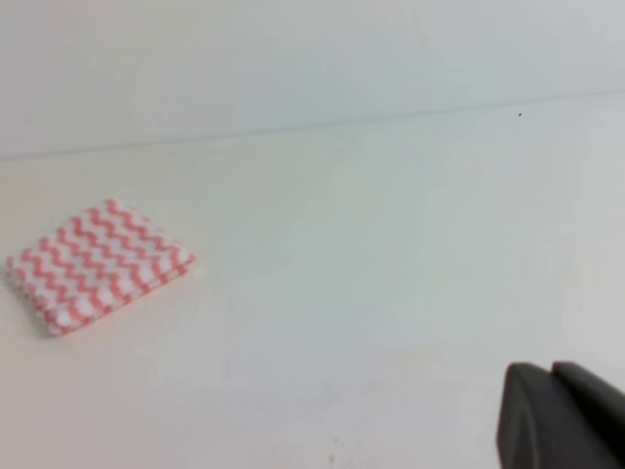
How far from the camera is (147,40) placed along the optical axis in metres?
0.528

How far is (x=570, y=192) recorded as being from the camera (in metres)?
0.478

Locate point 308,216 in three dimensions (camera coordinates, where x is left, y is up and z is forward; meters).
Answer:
(-0.005, 0.028, 0.467)

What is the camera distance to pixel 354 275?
411 mm

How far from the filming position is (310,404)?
1.078 feet

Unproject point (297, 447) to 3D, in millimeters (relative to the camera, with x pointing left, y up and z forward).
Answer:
(2, -100, 307)

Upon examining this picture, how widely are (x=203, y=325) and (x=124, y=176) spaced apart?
0.205 m

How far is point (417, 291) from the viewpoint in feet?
1.297

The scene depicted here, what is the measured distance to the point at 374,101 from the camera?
58.6 cm

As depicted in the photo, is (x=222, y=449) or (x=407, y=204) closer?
(x=222, y=449)

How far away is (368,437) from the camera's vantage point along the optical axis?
309 mm

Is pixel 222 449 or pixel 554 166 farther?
pixel 554 166

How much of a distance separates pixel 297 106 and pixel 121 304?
0.924ft

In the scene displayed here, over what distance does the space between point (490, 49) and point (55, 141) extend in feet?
1.380

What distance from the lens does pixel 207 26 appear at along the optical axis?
526 mm

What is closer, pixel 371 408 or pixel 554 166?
pixel 371 408

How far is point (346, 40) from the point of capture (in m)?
0.545

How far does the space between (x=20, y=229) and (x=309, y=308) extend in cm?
24.5

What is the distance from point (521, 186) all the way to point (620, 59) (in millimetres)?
205

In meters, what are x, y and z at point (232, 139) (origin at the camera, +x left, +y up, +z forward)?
(0.066, 0.108, 0.571)

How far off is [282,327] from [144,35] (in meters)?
0.308
